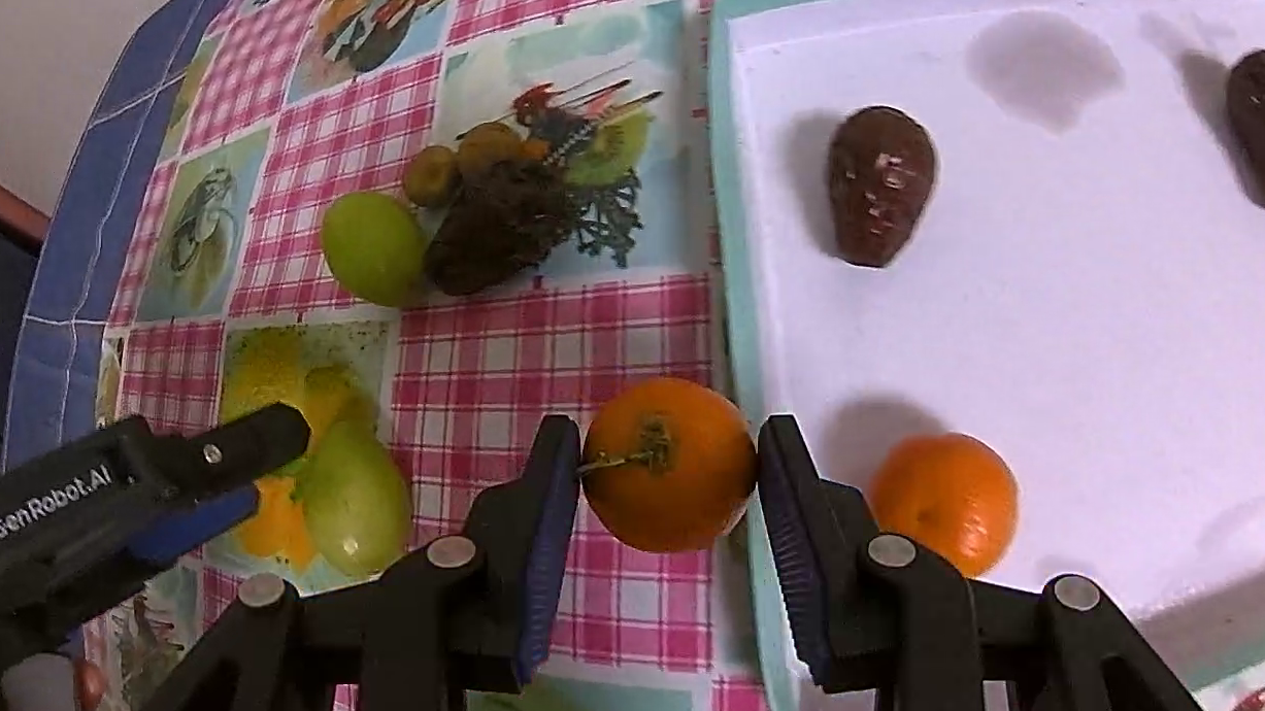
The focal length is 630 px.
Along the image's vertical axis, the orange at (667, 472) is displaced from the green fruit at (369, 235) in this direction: down.
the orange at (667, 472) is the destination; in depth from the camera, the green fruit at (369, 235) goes closer
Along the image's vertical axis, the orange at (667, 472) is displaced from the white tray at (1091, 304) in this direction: down.
